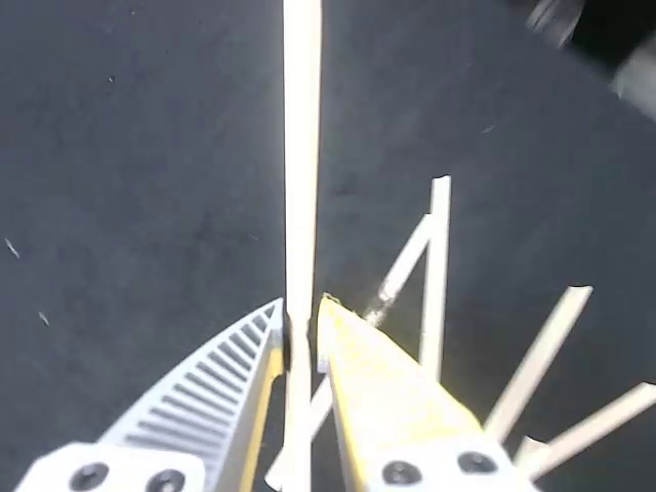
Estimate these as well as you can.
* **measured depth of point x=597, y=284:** 0.32 m
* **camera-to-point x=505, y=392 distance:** 0.30 m
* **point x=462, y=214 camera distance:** 0.32 m
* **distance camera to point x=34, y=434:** 0.27 m
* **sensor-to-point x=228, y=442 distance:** 0.08 m
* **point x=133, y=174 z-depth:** 0.30 m
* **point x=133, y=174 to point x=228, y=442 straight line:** 0.25 m
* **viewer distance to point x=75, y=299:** 0.28 m
